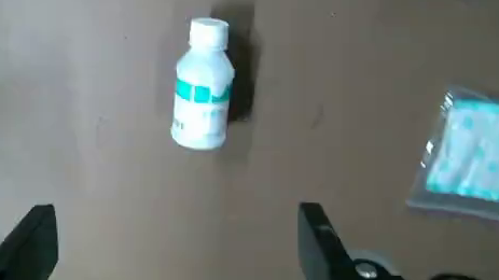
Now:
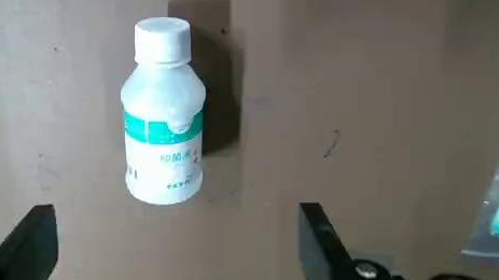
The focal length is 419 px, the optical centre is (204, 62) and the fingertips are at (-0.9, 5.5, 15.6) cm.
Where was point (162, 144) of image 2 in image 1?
[204, 103]
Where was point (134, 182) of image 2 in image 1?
[178, 131]
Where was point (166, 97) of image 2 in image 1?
[210, 70]
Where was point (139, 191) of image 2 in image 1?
[181, 138]
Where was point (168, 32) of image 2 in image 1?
[217, 27]
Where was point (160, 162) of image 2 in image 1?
[201, 116]
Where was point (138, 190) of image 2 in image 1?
[180, 137]
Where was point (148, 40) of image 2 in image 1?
[201, 30]
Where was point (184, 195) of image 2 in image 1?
[214, 143]
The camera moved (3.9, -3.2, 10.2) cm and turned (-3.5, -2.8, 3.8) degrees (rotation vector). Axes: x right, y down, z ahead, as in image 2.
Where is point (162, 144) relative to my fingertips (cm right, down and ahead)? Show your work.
Match in image 1: (204, 103)
Lens distortion: small
Corrected for the turn = (204, 103) rotated by (3.5, 2.8, -3.8) degrees = (226, 77)
Shift in y = 77 - 144 = -67 px
Pixels from centre = 77 - 62 = 15 px
Depth = (focal length * move down - pixels from centre * move ahead) / shift = (419 * (-3.2) - 15 * 10.2) / (-67) = (-1340.8 - 153) / (-67) = -1493.8 / (-67) = 22.3 cm
Right of the camera = (x - centre x) * depth / focal length = (162 - 204) * 22.3 / 419 = -2.2 cm
Down from the camera = (y - centre y) * depth / focal length = (144 - 62) * 22.3 / 419 = 4.4 cm
From the fingertips = (right, down, depth) - fingertips = (-2.2, 4.4, 22.3) - (-0.9, 5.5, 15.6) = (-1.3, -1.1, 6.7) cm
Would closing now pinch that exact spot? no
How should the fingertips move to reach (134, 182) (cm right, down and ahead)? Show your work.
Match in image 1: (178, 131)
Lens distortion: small
Corrected for the turn = (178, 131) rotated by (3.5, 2.8, -3.8) degrees = (202, 106)
Shift in y = 106 - 182 = -76 px
Pixels from centre = 106 - 62 = 44 px
Depth = (focal length * move down - pixels from centre * move ahead) / shift = (419 * (-3.2) - 44 * 10.2) / (-76) = (-1340.8 - 448.8) / (-76) = -1789.6 / (-76) = 23.5 cm
Right of the camera = (x - centre x) * depth / focal length = (134 - 204) * 23.5 / 419 = -3.9 cm
Down from the camera = (y - centre y) * depth / focal length = (182 - 62) * 23.5 / 419 = 6.7 cm
From the fingertips = (right, down, depth) - fingertips = (-3.9, 6.7, 23.5) - (-0.9, 5.5, 15.6) = (-3.0, 1.2, 7.9) cm
Would closing now pinch that exact spot? no
